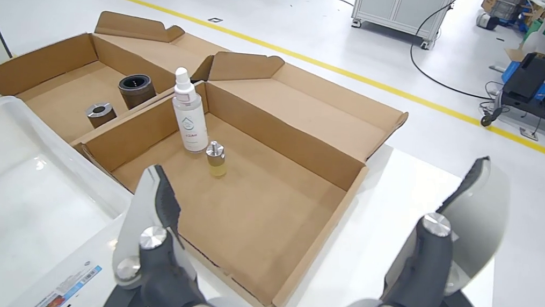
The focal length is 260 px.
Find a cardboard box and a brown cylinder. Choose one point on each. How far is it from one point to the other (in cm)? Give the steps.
Cardboard box: at (297, 136), depth ≈ 41.1 cm
Brown cylinder: at (137, 88), depth ≈ 41.8 cm
Offset in the image plane ≈ 27.6 cm
Depth offset = 41.8 - 41.1 = 0.7 cm
Total distance = √(offset in the image plane² + depth offset²) = √(27.6² + 0.7²) = 27.6 cm
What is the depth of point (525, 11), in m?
3.822
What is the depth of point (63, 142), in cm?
29.2
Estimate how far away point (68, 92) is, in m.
0.494
